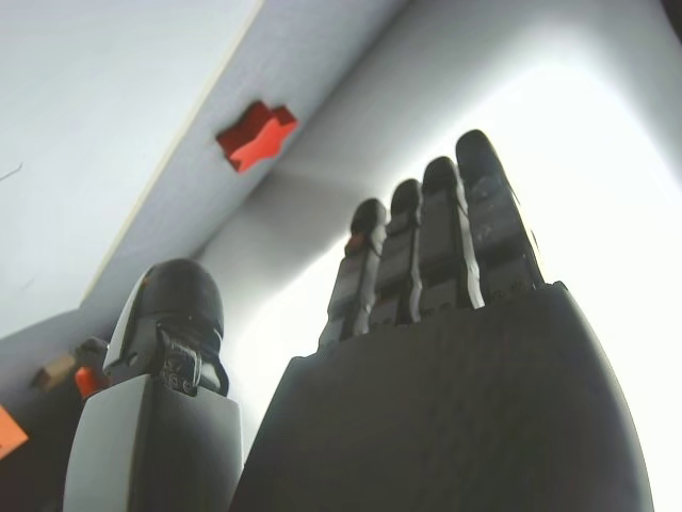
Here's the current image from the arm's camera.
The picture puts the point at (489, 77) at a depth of 265 mm.
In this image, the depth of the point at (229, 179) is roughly 307 mm.
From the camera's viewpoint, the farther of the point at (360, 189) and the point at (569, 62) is the point at (360, 189).
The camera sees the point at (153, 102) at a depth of 159 mm.
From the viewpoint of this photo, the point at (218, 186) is 303 mm away.
